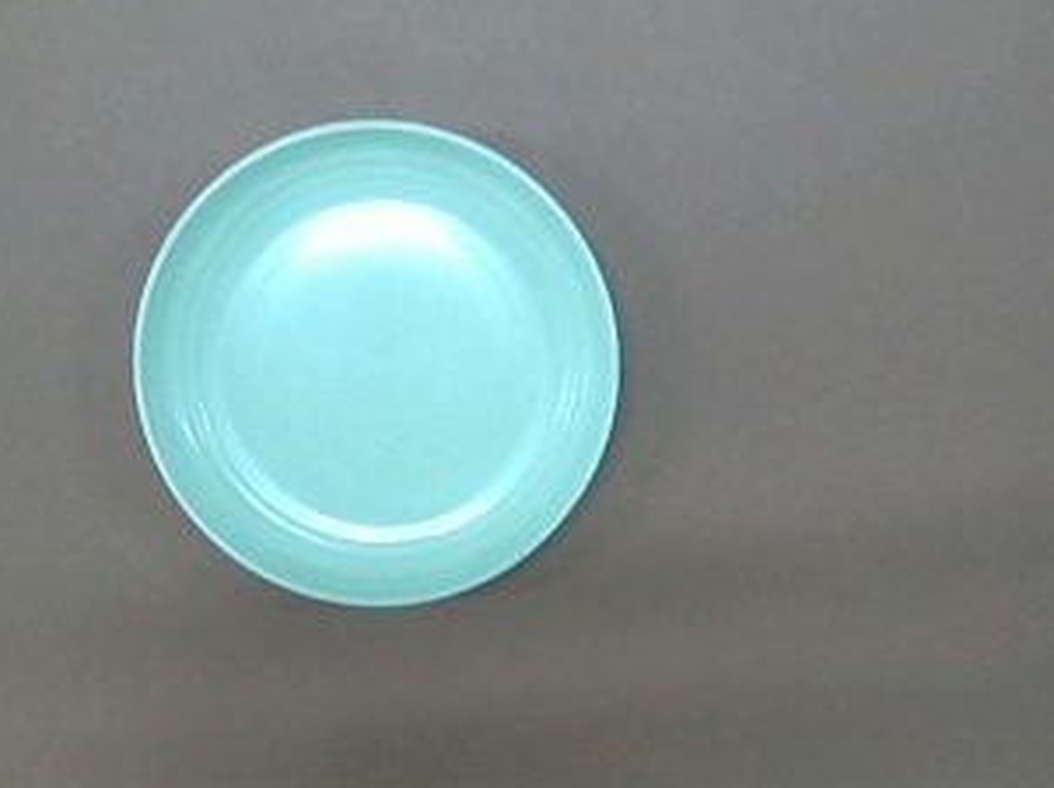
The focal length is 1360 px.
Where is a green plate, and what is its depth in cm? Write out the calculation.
Location: (372, 316)
Edges: (204, 190), (549, 535)
Size in the image = √((549 - 204)² + (535 - 190)²) = 488 px
Actual size ≈ 19.7 cm
Distance = focal length · actual size / size in the image = 1360 · 19.7 / 488 = 54.9 cm
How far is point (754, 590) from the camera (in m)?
0.585
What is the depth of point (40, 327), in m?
0.574
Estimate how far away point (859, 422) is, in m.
0.577
